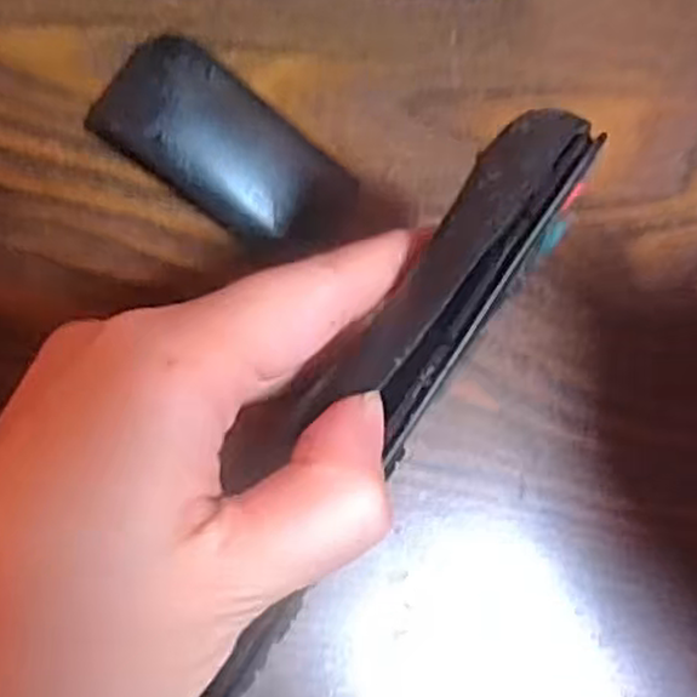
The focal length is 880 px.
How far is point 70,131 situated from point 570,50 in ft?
0.476

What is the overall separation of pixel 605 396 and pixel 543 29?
0.108 metres

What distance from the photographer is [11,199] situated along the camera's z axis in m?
0.227

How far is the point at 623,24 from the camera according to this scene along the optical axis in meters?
0.270

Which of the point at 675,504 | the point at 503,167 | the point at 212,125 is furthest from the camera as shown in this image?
the point at 675,504

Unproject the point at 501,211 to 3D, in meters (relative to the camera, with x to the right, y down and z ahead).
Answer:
(0.027, -0.024, 0.164)

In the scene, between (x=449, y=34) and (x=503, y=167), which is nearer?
(x=503, y=167)

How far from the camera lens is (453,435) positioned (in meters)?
0.244

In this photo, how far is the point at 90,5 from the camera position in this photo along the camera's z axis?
24.1 cm

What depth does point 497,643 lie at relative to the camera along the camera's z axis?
0.782 ft

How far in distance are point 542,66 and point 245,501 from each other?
7.02 inches

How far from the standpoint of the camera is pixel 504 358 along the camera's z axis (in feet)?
0.819

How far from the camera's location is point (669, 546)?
0.829 feet

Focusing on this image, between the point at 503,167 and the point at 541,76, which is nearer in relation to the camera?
the point at 503,167

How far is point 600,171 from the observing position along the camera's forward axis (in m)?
0.265

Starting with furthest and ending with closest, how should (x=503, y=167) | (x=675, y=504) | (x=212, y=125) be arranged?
(x=675, y=504) > (x=212, y=125) > (x=503, y=167)

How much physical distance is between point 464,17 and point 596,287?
0.087 m

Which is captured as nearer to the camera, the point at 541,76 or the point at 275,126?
the point at 275,126

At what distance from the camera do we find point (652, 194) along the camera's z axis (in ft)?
0.874

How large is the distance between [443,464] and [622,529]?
0.178 ft

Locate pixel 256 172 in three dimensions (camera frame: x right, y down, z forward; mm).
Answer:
(-25, -46, 232)

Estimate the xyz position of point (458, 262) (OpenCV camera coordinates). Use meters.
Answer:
(0.020, -0.015, 0.164)
